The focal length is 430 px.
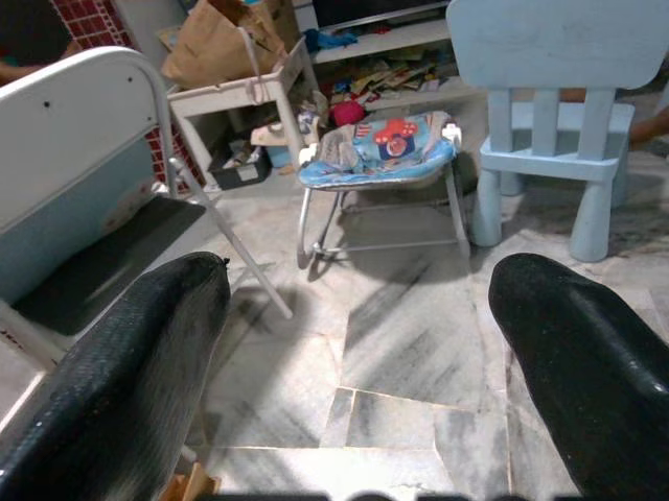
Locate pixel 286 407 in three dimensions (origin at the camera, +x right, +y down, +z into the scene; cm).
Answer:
(-11.3, 35.7, 96.9)

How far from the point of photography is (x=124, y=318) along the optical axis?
0.211 feet

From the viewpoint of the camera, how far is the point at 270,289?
1.101 metres

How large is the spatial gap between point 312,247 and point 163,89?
625 mm

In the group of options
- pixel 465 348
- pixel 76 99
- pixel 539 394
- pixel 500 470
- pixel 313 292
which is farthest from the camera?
pixel 313 292

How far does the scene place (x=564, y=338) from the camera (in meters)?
0.074

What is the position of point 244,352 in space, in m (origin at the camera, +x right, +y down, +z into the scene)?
(-0.241, 0.265, 1.113)

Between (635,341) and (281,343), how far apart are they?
1.083 m

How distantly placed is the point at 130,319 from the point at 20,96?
66.1 cm

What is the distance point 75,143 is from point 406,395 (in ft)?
2.564

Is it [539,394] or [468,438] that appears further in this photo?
[468,438]

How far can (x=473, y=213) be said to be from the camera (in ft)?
3.827

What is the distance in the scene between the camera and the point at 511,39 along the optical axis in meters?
0.791

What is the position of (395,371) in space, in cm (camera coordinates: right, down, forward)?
(13.5, 27.5, 97.1)

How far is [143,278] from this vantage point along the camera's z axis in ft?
0.251

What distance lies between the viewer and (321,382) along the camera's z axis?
39.19 inches

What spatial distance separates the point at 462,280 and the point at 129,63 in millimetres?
881

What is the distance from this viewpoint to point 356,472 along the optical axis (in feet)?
2.736

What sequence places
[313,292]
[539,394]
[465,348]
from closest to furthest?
[539,394] < [465,348] < [313,292]

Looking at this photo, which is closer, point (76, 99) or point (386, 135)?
point (76, 99)

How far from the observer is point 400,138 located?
1.398m

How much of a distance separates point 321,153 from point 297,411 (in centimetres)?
69.5

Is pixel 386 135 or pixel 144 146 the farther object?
pixel 386 135
